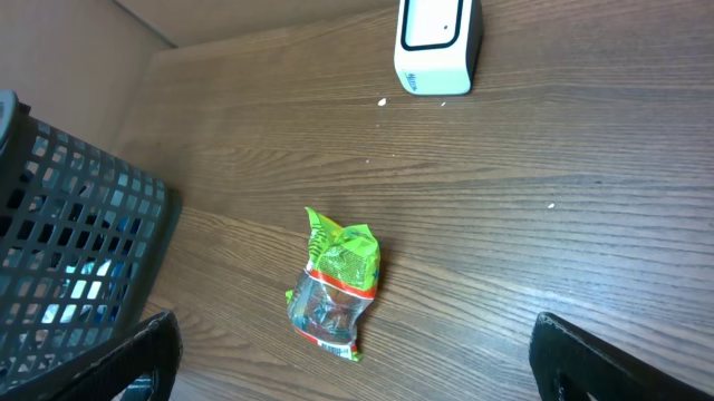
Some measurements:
The left-right offset of the small packet with respect to the end effector is 2.7 cm to the left.
The range from the camera to the small packet is 40.4 cm.
